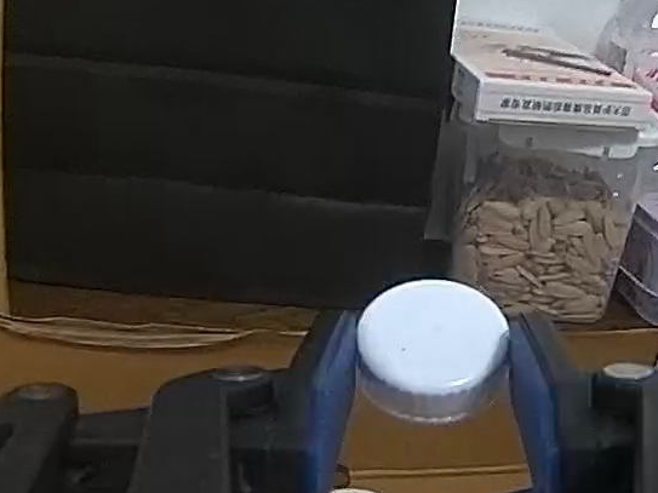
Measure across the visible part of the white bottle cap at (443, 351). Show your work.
Real span ≈ 2.2 cm
Edge pixels: (359, 351), (505, 351)
Span in the image = 505 - 359 = 146 px
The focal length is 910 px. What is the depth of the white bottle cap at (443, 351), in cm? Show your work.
Depth = focal length × real span / span in the image = 910 × 2.2 / 146 = 13.7 cm
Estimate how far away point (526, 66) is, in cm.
48.5
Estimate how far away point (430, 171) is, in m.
0.50
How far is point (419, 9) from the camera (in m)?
0.48
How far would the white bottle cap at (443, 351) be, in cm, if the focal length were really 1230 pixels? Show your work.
Depth = focal length × real span / span in the image = 1230 × 2.2 / 146 = 18.5 cm
